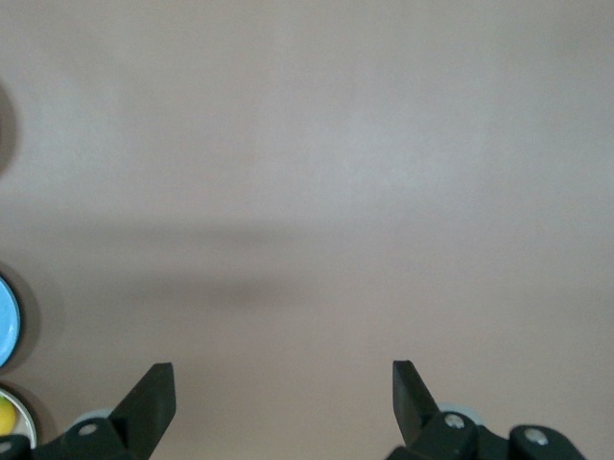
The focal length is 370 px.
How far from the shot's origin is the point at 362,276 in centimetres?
56.5

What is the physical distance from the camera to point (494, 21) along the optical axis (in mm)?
512

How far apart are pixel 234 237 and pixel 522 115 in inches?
17.90

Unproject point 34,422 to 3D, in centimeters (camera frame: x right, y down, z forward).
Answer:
(-43.1, 29.9, 57.7)

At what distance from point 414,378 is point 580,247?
56.8 centimetres

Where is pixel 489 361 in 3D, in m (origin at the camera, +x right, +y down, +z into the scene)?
(0.284, 0.206, 0.581)

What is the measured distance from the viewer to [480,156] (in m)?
0.54

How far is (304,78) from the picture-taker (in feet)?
1.71

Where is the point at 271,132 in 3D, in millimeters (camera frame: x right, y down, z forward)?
(-55, -142, 532)

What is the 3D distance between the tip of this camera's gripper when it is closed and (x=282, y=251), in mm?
399

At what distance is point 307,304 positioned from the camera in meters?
0.57

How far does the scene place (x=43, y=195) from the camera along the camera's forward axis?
543 mm

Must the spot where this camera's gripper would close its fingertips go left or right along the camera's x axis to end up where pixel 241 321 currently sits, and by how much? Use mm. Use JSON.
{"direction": "left", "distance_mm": 94}

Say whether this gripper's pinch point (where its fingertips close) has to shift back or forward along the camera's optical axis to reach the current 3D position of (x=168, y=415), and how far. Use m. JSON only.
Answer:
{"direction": "back", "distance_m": 0.022}

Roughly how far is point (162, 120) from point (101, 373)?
0.40m

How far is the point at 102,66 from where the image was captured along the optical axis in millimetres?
519

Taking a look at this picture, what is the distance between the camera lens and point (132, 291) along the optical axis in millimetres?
565

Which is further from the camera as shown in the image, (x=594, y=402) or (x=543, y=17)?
(x=594, y=402)

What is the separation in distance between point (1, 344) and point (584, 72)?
0.95 meters

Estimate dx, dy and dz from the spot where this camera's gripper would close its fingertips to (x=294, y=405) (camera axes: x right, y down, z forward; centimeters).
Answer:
(-1.4, 21.9, 42.6)

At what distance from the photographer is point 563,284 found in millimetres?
564

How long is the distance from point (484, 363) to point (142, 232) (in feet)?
1.86

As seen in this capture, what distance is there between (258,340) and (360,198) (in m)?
0.27
